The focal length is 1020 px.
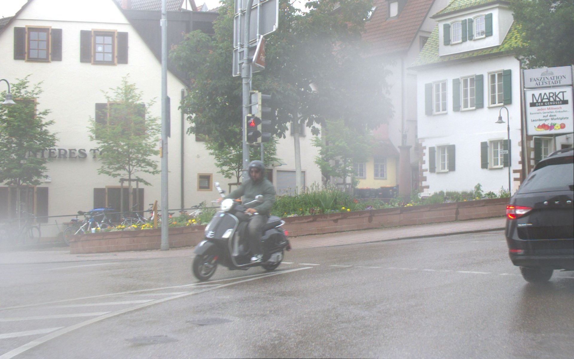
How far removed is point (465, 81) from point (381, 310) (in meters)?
42.9

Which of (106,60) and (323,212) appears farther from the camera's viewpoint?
(106,60)

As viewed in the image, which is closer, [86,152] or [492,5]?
[86,152]

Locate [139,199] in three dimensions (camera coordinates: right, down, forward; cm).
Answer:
(-531, 85, 3729)

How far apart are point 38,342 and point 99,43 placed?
106 ft

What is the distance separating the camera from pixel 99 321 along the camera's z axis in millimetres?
10019

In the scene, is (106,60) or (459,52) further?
(459,52)

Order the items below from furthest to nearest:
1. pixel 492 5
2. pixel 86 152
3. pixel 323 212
pixel 492 5
pixel 86 152
pixel 323 212

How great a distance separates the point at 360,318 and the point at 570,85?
19.7 meters

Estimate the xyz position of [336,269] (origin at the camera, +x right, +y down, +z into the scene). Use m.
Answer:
(0.74, 1.32, 14.63)

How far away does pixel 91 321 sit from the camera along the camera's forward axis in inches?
393

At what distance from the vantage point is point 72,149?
3967cm

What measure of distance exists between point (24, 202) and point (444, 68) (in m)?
23.7

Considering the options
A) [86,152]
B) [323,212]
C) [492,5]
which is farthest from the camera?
[492,5]

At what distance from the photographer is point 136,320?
10049 millimetres

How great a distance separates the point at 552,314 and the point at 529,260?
0.80 meters

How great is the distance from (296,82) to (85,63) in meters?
16.2

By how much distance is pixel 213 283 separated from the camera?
44.0 feet

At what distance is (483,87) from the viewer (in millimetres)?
50767

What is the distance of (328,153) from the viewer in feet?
164

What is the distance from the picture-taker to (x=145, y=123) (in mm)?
38285

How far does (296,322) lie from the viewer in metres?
9.58

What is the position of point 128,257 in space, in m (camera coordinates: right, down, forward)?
(-3.05, 1.57, 19.93)
